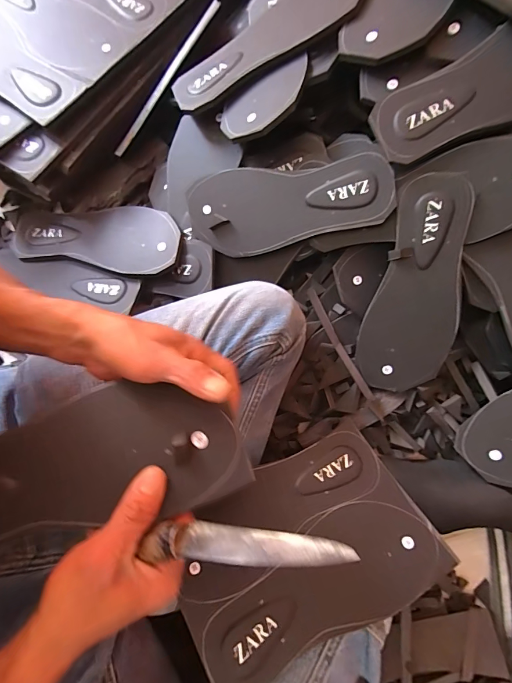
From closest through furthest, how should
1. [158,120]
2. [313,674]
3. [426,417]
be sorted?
[313,674], [426,417], [158,120]

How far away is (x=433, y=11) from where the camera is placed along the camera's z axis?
0.357 metres

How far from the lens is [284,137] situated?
451 millimetres

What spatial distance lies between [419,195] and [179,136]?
321 millimetres

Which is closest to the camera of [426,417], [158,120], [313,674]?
[313,674]

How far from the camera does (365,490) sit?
15.34 inches

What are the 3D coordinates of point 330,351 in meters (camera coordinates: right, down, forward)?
(0.097, 0.013, 0.457)

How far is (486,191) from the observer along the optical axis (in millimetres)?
369

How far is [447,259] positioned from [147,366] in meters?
0.336

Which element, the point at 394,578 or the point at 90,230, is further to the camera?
the point at 90,230

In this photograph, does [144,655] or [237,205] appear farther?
[237,205]

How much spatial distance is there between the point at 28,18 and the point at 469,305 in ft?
2.311

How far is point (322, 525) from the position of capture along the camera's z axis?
37.6cm

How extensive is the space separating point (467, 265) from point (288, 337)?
0.219 m

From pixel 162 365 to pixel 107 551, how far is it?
0.117 metres

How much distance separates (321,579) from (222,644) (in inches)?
4.31

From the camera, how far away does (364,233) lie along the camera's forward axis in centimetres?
42.0

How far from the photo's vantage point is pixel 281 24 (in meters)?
0.417

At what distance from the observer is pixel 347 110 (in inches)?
17.12

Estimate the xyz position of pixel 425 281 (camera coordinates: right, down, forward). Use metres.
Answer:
(0.192, -0.067, 0.399)

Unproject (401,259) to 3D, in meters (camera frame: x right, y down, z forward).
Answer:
(0.166, -0.094, 0.403)

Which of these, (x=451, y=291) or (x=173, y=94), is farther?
(x=173, y=94)

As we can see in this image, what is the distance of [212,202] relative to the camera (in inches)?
17.75
